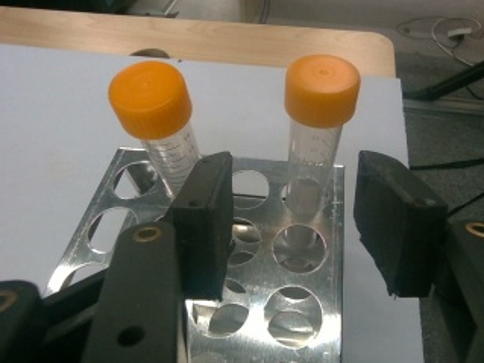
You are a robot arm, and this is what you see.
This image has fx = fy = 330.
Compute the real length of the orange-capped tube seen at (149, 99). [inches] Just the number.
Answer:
1.3
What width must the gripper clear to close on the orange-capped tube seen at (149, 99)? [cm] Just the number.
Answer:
1.7
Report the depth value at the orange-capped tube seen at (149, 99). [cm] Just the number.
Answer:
8.7
